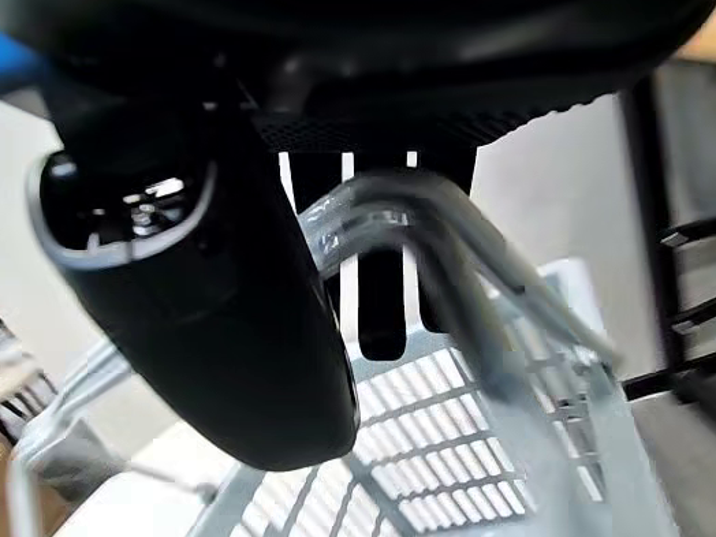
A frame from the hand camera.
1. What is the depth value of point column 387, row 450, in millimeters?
344 millimeters
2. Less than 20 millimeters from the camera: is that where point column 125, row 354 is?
No
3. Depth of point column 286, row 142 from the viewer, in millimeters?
82 millimeters
